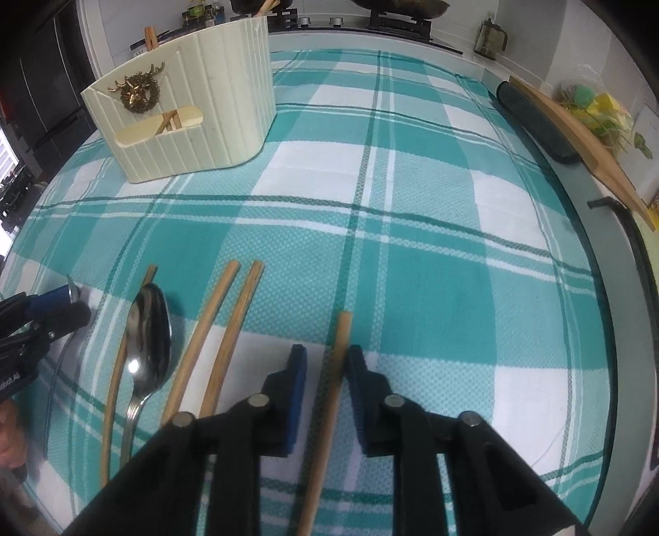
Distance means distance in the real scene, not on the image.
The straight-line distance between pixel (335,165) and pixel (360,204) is 0.05 m.
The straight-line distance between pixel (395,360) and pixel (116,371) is 0.17 m.
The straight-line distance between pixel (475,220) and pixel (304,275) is 0.13 m.
